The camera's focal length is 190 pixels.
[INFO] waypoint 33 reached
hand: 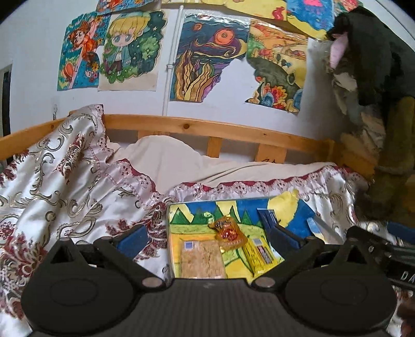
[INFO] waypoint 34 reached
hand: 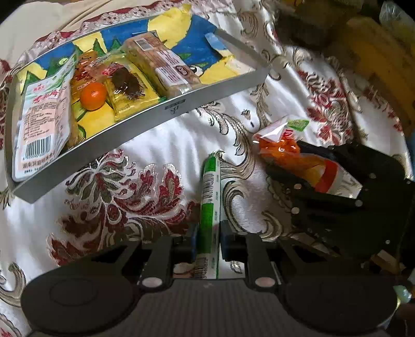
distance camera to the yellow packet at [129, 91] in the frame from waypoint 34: 18.0 cm.
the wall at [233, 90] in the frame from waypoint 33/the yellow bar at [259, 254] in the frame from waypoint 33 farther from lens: The wall.
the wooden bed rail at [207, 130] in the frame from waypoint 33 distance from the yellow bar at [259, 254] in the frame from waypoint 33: 46.0 cm.
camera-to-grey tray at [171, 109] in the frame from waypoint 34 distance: 17.9 cm.
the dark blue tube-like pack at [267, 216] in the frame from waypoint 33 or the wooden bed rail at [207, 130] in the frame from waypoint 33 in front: The dark blue tube-like pack.
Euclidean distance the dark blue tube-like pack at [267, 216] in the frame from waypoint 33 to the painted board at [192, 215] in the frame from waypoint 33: 18.3 cm.
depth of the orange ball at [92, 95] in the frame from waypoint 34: 16.7 cm.
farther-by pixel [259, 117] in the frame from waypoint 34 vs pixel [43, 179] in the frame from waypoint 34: 12.1 cm.
